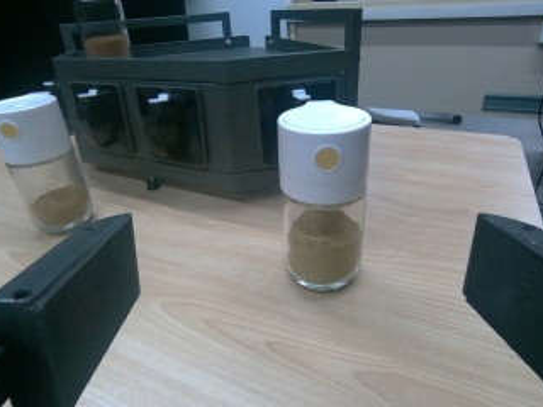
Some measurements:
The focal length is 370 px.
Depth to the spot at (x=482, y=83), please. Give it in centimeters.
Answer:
152.0 centimeters.
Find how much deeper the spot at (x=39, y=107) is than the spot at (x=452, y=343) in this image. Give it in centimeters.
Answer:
8.7 centimeters.
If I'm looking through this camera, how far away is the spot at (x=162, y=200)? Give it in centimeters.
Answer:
44.8 centimeters.
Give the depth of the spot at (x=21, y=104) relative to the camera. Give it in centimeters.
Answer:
33.9 centimeters.
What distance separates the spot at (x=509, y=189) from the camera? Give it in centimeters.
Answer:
42.3 centimeters.
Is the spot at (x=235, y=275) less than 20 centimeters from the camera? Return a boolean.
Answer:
False
